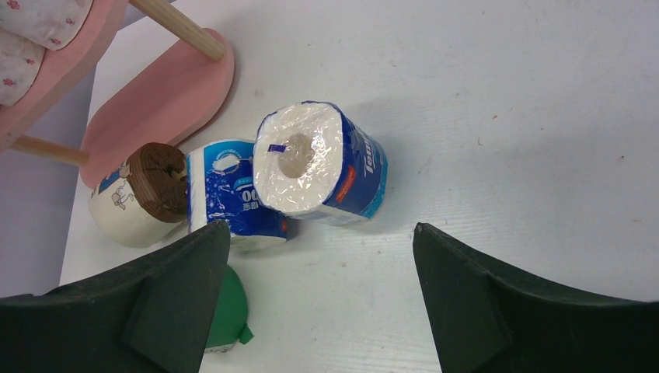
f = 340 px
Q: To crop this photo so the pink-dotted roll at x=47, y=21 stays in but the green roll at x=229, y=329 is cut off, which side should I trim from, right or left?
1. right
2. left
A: 1
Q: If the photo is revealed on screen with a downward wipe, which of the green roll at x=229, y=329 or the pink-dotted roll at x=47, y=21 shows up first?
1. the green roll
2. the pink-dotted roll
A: 2
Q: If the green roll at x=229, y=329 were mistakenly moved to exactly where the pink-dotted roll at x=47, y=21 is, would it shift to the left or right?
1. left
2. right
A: 1
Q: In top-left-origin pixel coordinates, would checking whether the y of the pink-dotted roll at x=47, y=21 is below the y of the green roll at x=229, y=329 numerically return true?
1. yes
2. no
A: 1
